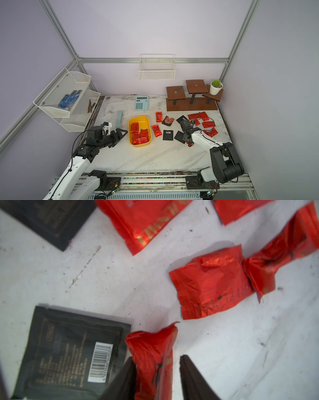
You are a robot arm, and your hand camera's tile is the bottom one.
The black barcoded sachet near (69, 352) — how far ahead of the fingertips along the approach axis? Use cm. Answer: Approximately 1.0 cm.
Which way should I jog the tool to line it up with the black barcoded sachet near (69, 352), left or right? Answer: Left.
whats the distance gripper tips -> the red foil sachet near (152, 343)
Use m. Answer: Approximately 0.025 m.
